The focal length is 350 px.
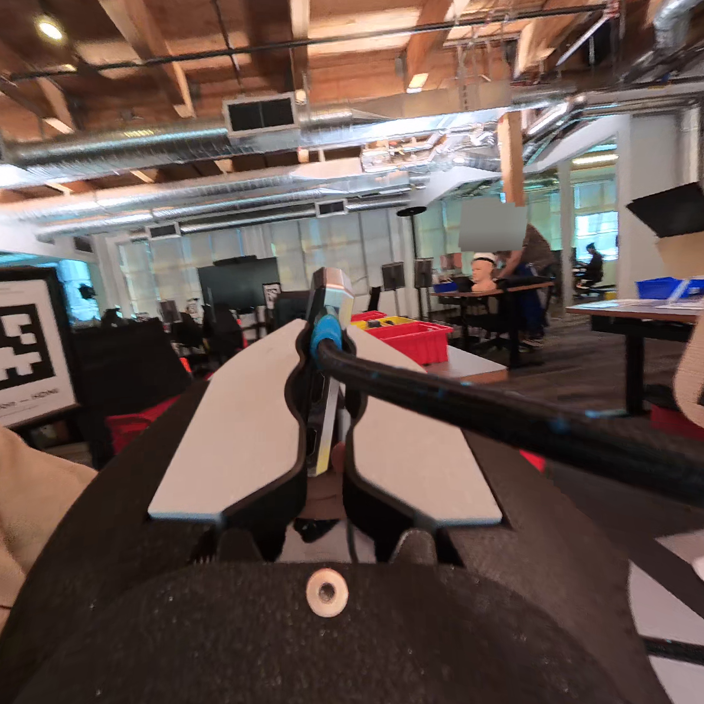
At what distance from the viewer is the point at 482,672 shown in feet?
0.145

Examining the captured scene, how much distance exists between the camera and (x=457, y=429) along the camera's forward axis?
84 mm

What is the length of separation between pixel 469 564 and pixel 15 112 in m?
5.459

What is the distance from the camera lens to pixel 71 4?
249.5cm

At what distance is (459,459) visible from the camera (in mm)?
77

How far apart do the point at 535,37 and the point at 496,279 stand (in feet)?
8.273

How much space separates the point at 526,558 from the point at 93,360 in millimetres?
1279

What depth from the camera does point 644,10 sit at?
374.9 centimetres

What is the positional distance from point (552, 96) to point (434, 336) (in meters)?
4.233

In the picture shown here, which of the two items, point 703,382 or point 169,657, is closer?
point 169,657

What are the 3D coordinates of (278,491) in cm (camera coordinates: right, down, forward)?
(-1.5, 2.7, 6.7)

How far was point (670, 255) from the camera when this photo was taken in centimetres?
181.9

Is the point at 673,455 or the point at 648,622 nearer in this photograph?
the point at 673,455

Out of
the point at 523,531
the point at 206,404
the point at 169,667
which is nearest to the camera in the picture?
the point at 169,667

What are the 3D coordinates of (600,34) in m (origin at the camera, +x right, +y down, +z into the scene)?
(2.511, -3.236, 3.716)

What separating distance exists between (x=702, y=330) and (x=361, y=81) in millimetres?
4652

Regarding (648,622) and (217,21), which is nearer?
(648,622)

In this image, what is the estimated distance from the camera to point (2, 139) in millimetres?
2933

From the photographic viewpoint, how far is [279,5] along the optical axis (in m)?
2.922

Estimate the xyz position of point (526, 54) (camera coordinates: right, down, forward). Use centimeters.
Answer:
(182.9, -315.6, 381.4)

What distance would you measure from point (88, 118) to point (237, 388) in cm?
525.5

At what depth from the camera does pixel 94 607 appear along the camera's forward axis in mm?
49

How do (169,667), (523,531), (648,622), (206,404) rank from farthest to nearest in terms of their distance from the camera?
(648,622) → (206,404) → (523,531) → (169,667)
